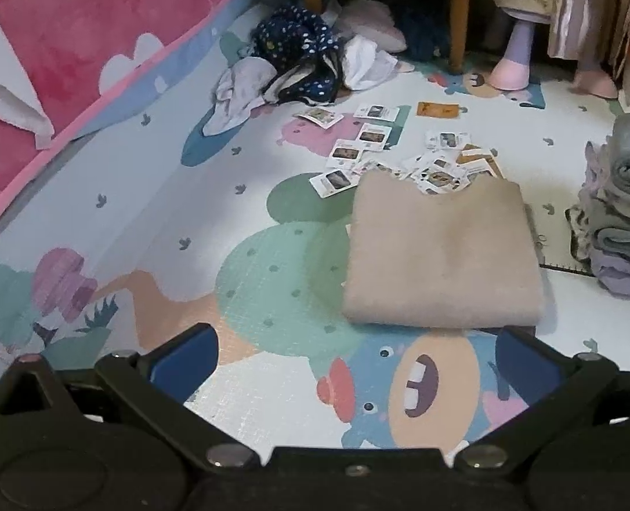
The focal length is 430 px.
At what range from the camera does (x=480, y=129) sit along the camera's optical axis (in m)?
0.763

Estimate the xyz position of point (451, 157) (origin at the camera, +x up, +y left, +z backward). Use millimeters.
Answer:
(171, -237, -714)

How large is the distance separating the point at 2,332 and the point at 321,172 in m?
0.578

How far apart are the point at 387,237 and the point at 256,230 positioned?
20.8 centimetres

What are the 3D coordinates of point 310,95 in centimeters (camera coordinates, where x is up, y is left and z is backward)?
(33.8, 1.4, -87.1)

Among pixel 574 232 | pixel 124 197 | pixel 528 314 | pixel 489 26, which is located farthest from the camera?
pixel 489 26

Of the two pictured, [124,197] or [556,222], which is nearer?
[556,222]

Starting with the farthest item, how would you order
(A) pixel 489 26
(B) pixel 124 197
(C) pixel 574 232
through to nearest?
1. (A) pixel 489 26
2. (B) pixel 124 197
3. (C) pixel 574 232

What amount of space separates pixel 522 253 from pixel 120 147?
0.653m

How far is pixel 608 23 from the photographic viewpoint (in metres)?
0.707

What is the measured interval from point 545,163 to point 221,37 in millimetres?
739

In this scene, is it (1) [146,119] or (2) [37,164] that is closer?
(2) [37,164]

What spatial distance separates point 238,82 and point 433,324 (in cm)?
67.9

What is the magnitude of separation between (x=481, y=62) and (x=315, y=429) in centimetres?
92.8

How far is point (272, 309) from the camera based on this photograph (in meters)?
0.556

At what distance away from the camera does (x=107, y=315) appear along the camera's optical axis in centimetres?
57.4

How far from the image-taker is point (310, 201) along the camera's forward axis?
0.679 metres

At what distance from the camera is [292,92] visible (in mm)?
877

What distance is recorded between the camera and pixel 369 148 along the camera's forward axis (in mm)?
751

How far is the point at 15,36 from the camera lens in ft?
1.393

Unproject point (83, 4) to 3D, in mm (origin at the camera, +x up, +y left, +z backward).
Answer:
(375, 369, -513)

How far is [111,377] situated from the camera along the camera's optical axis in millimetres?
80

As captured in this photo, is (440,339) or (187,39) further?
(187,39)
